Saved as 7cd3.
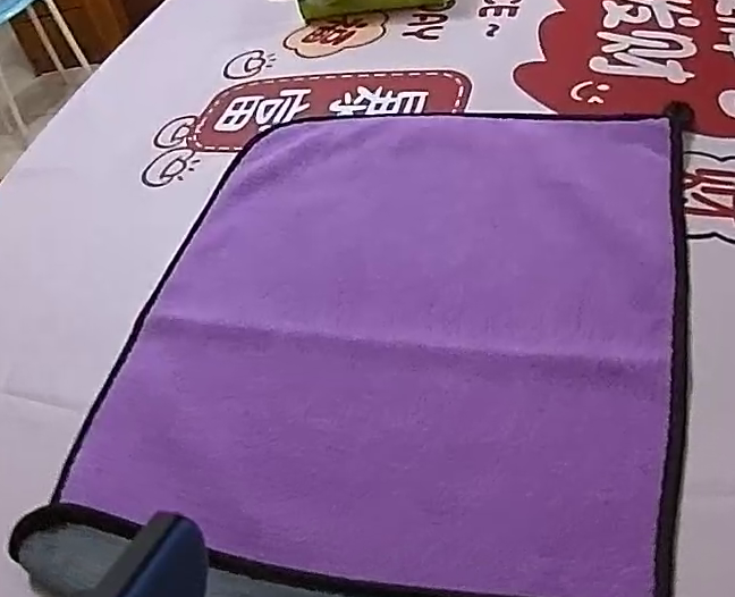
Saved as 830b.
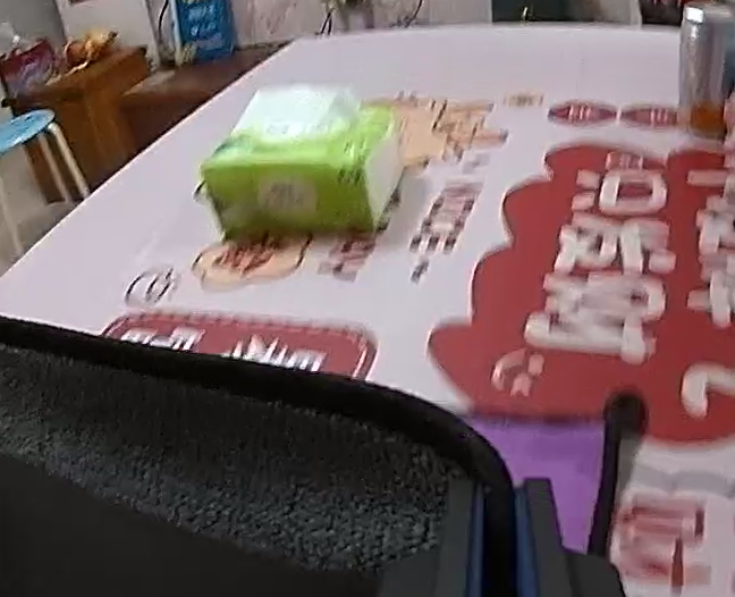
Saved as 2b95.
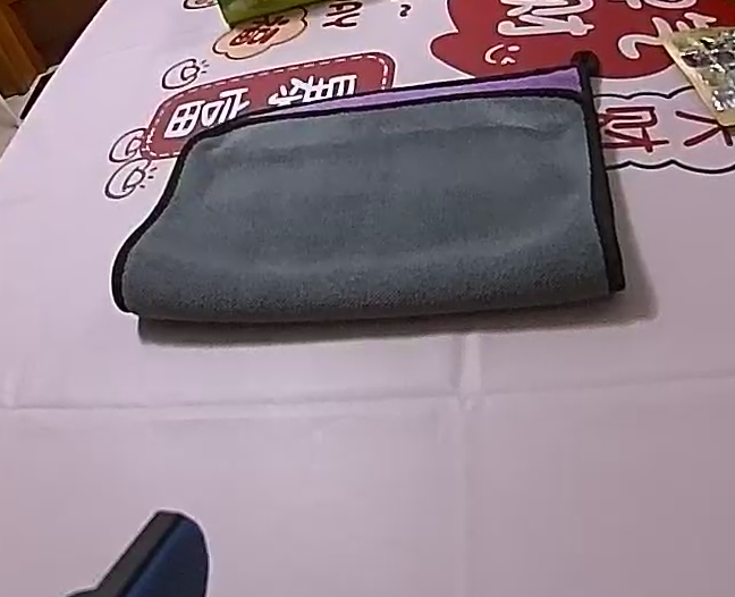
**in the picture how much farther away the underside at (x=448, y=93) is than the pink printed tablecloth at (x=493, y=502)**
16.8 cm.

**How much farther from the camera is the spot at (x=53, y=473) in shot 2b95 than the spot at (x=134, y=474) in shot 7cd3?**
5.7 cm.

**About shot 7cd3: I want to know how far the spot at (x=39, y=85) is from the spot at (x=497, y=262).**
273.0 cm.

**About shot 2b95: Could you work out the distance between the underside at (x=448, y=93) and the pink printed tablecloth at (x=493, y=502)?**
29.1 cm.

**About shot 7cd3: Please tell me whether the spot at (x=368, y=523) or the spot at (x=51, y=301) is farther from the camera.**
The spot at (x=51, y=301).

